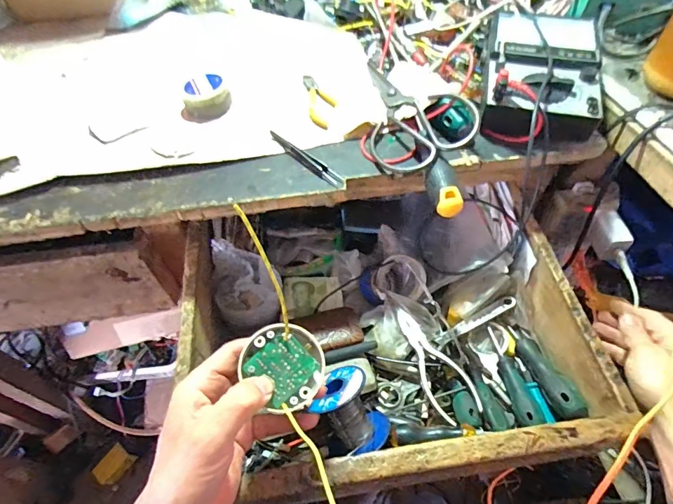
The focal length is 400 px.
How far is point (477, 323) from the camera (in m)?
0.47
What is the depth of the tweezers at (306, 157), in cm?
40.4
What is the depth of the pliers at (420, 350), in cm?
43.8
